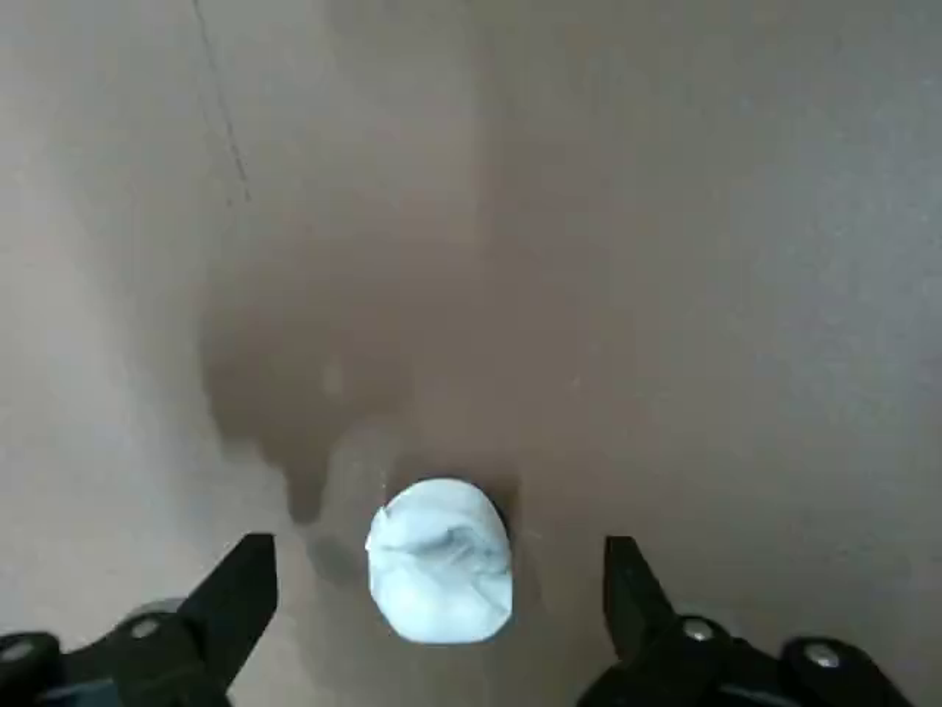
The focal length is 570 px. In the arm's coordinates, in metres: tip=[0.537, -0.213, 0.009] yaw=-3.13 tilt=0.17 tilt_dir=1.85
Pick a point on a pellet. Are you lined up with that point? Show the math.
Pellet: pixel (437, 582)
Going straight down, the gripper lands at: (443, 546)
Error right in the image ≈ -0.001 m
Error up in the image ≈ -0.004 m
Image right, in the arm's axes = (cos(yaw), sin(yaw)) = (cos(-3.13), sin(-3.13)) = (-1.000, -0.012)
Image up, in the arm's axes = (-sin(yaw), cos(yaw)) = (0.012, -1.000)
Move = error right × image right + error up × image up = -0.001 × (-1.000, -0.012) + (-0.004) × (0.012, -1.000) = (0.001, 0.004) m
New position = tip + move = (0.537, -0.213) + (0.001, 0.004) = (0.538, -0.209) m
Distance to move = √(0.001² + 0.004²) = 0.004 m
Lined up (within 0.02 m)? 0.004 < 0.02, so yes
